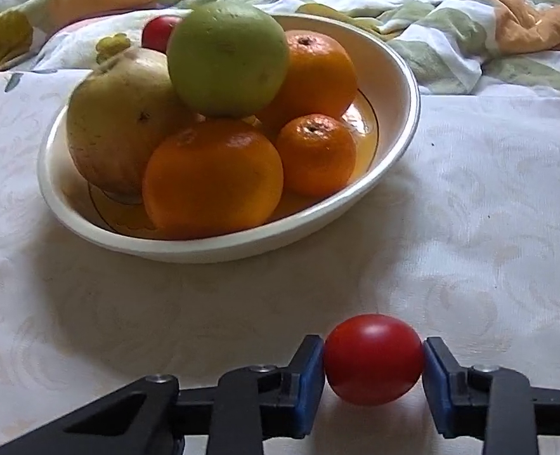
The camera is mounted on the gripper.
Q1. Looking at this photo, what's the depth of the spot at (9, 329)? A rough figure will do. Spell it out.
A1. Nineteen centimetres.

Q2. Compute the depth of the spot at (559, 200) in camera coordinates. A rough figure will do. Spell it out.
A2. Twenty centimetres.

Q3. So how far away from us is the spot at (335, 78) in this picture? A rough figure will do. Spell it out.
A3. Twenty-one centimetres.

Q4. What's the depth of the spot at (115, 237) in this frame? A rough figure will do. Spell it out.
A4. Seventeen centimetres.

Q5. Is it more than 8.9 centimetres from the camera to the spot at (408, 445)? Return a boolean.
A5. True

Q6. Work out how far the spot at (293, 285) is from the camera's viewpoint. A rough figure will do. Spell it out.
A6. Nineteen centimetres.

